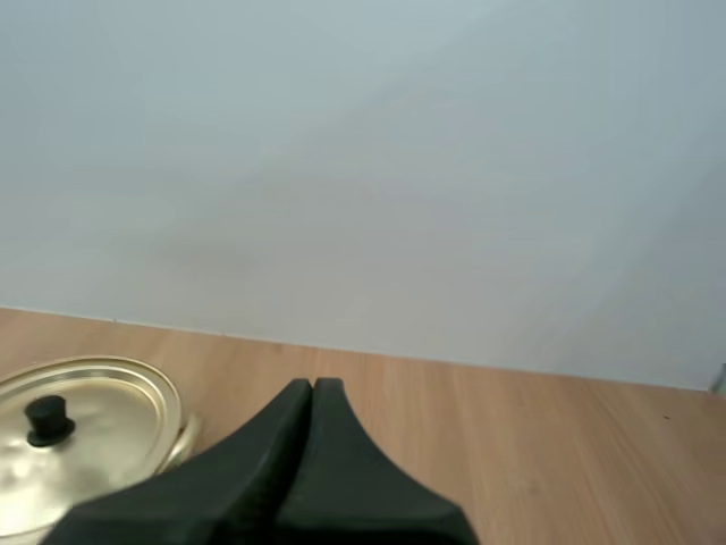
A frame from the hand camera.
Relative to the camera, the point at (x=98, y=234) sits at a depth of 0.495 meters.
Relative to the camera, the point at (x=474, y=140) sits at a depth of 0.416 meters.
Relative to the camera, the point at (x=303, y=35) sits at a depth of 0.382 meters.
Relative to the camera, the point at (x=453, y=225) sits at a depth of 0.459 meters.
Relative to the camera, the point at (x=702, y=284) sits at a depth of 0.472 meters.
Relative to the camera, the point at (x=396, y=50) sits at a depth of 0.384 meters.
